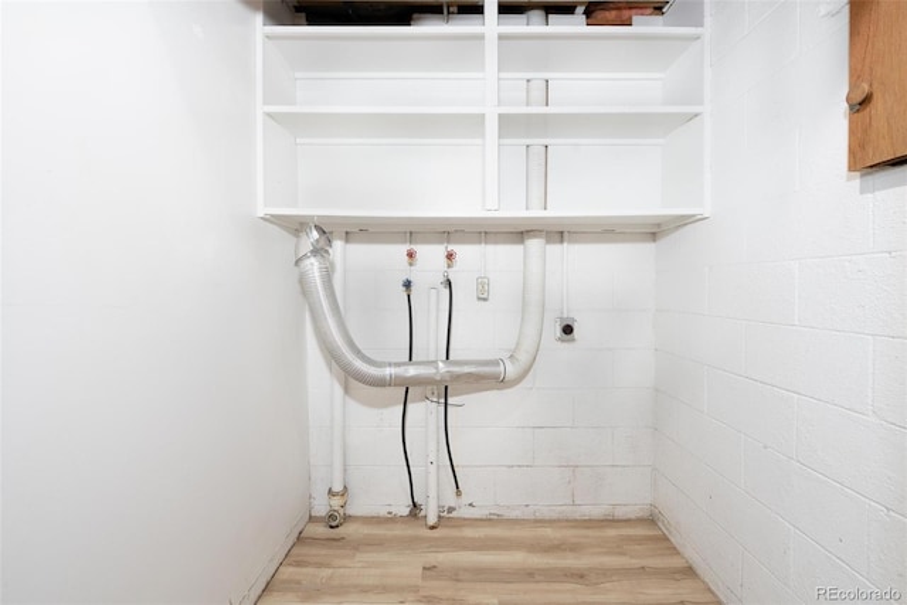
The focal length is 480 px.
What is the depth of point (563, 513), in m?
2.397
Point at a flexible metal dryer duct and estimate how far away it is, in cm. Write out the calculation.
Position in the image: (435, 367)
Endpoints: (313, 319), (540, 336)
Size in pixels = √((540 − 313)² + (336 − 319)²) = 228 px
Physical size ≈ 103.7 cm
Depth = focal length × physical size / size in pixels = 480 × 103.7 / 228 = 218.3 cm
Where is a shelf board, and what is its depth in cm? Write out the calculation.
Position in the image: (483, 221)
Endpoints: (262, 217), (705, 217)
Size in pixels = 705 − 262 = 443 px
Physical size ≈ 198.4 cm
Depth = focal length × physical size / size in pixels = 480 × 198.4 / 443 = 215.0 cm
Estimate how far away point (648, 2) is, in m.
2.095
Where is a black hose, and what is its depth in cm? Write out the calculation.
Position in the image: (447, 403)
Endpoints: (449, 278), (458, 493)
Size in pixels = √((458 − 449)² + (493 − 278)²) = 215 px
Physical size ≈ 106.3 cm
Depth = focal length × physical size / size in pixels = 480 × 106.3 / 215 = 237.3 cm
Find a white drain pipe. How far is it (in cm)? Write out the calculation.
Position in the image: (339, 404)
Endpoints: (336, 526), (339, 231)
Size in pixels = √((339 − 336)² + (526 − 231)²) = 295 px
Physical size ≈ 143.6 cm
Depth = focal length × physical size / size in pixels = 480 × 143.6 / 295 = 233.7 cm
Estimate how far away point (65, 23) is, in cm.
120.2
